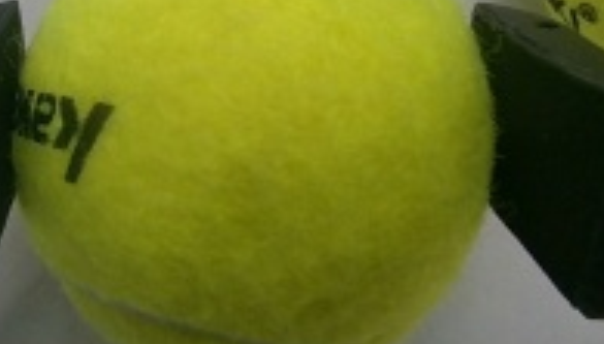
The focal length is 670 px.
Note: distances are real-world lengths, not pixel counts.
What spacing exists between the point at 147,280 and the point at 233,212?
0.048ft

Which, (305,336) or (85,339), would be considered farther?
(85,339)

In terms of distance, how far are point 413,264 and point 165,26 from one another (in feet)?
0.142

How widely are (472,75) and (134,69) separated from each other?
46 millimetres

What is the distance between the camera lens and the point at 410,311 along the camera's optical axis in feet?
0.313

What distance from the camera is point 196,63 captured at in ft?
0.258

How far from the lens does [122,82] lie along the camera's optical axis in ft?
0.264

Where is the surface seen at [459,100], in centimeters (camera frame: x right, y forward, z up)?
(2.0, 9.2, 1.0)

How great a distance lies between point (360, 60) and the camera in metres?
0.082

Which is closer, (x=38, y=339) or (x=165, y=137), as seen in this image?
(x=165, y=137)

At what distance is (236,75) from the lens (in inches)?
3.08

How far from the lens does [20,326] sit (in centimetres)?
11.5

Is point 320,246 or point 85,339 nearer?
point 320,246

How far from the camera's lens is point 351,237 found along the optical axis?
83 millimetres

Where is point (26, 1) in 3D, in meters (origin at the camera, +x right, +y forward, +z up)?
(-0.054, 0.123, 0.033)

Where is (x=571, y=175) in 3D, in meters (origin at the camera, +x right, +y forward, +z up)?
(0.034, 0.091, 0.000)

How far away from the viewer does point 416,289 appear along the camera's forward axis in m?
0.092

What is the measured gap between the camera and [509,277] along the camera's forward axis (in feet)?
0.457

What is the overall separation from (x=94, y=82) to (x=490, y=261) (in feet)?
0.291

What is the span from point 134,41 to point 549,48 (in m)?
0.057

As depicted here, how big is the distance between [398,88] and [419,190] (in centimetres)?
1.3
